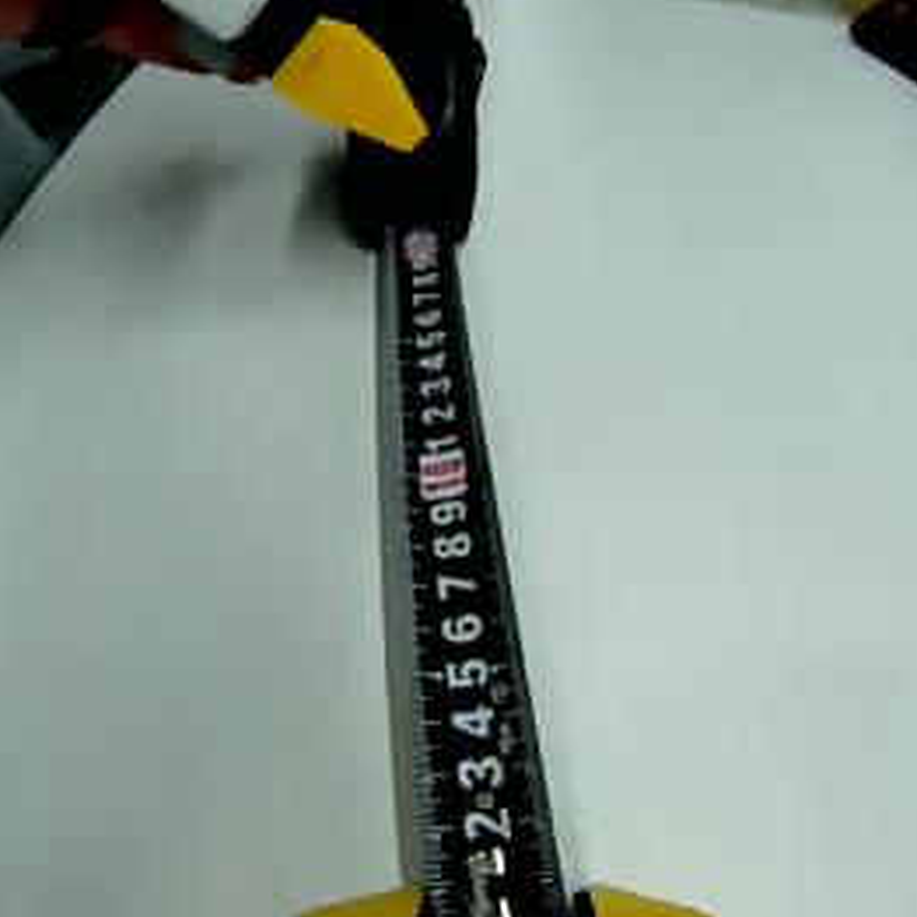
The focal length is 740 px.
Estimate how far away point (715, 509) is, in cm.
17.9
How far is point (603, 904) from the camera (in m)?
0.09
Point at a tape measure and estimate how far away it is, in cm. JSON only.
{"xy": [453, 638], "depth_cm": 14.8}
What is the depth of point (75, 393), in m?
0.20
